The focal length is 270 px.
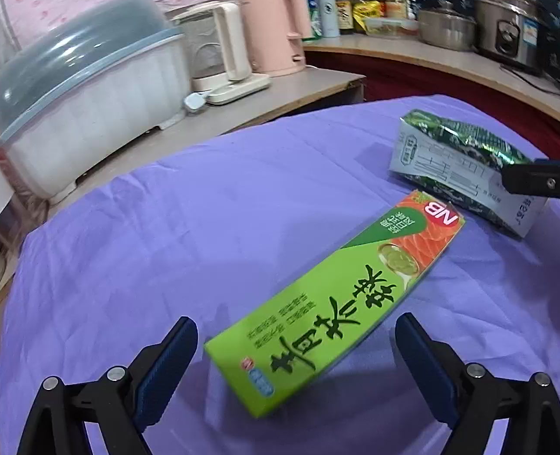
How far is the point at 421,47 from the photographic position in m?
0.514

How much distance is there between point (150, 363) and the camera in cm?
7.4

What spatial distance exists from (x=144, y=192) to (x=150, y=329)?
0.141 m

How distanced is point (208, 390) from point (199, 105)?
0.476 m

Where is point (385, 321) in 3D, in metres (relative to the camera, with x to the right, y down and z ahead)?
(0.053, 0.048, 0.122)

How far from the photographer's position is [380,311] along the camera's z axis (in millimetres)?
102

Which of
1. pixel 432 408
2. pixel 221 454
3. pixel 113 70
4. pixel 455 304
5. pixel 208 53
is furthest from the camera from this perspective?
pixel 208 53

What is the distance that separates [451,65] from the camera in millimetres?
372

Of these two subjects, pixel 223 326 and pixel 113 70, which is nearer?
pixel 223 326

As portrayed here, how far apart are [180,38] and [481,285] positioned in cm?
54.8

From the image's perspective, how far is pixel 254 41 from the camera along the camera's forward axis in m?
0.528

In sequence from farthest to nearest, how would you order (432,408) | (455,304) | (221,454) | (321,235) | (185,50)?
(185,50), (321,235), (455,304), (221,454), (432,408)

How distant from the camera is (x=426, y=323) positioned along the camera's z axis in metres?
0.116

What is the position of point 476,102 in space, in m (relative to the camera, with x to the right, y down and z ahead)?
(0.401, -0.269, 0.398)

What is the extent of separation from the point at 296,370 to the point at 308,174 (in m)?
0.159

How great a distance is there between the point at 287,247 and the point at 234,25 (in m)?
0.449

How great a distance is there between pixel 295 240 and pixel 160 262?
95mm

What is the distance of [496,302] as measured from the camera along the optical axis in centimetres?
11.3

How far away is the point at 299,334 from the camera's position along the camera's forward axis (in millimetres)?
100

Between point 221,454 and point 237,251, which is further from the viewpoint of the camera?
point 237,251

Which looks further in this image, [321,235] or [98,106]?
[98,106]

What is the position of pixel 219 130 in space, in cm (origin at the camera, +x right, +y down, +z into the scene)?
(-9.6, -15.4, 39.5)

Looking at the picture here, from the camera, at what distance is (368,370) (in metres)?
0.107
